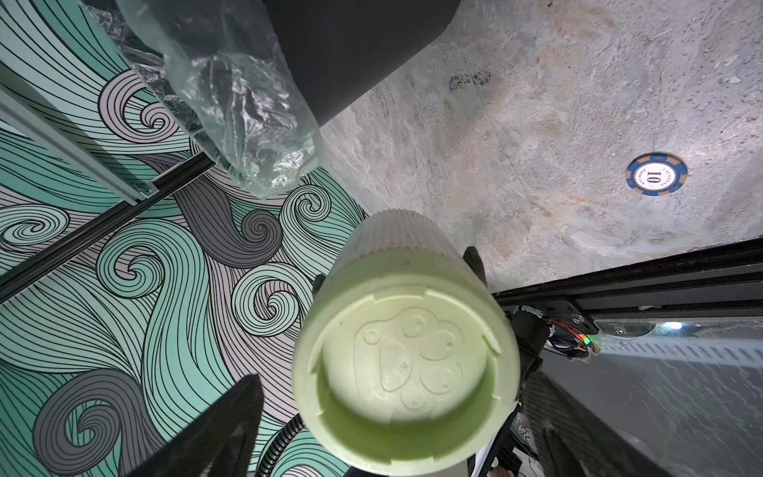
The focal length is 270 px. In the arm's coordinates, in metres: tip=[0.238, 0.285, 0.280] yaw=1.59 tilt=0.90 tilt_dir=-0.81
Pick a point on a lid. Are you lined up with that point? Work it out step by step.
Lid: at (406, 363)
Where the gripper would land if it went straight down: (390, 388)
Gap right in the picture ≈ 0.000 m
Gap up in the picture ≈ 0.006 m
Picture right, in the arm's axes = (cos(yaw), sin(yaw)) = (cos(1.59), sin(1.59)) = (-0.019, 1.000)
Picture up, in the arm's axes = (-sin(yaw), cos(yaw)) = (-1.000, -0.019)
Move = gap right × picture right + gap up × picture up = 0.000 × (-0.019, 1.000) + 0.006 × (-1.000, -0.019) = (-0.006, 0.000) m
Goal = tip + move = (0.238, 0.285) + (-0.006, 0.000) = (0.232, 0.285) m
Distance to move = √((-0.006)² + 0.000²) = 0.006 m
Lined up (within 0.02 m)? 0.006 < 0.02, so yes
